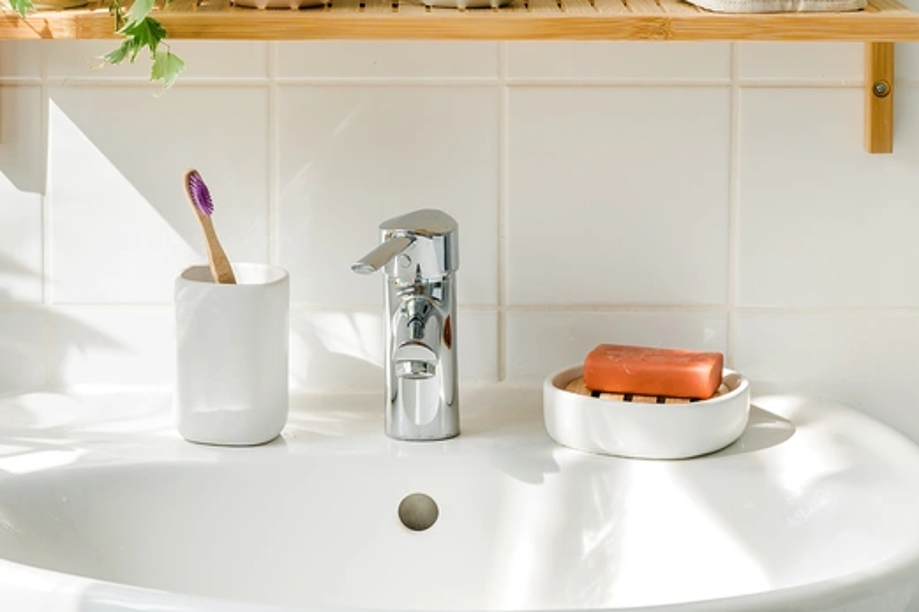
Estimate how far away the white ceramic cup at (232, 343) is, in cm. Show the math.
Edge pixels: (239, 264), (239, 446)
Physical size ~ 13.1 cm
Size in pixels = 446 - 264 = 182 px
Focal length ~ 1830 px
Distance from the camera = focal length * physical size / size in pixels = 1830 * 13.1 / 182 = 131.7 cm
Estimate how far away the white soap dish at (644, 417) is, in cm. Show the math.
Edge pixels: (543, 410), (749, 417)
Physical size ~ 14.5 cm
Size in pixels = sqrt((749 - 543)**2 + (417 - 410)**2) = 206 px
Distance from the camera = focal length * physical size / size in pixels = 1830 * 14.5 / 206 = 128.8 cm
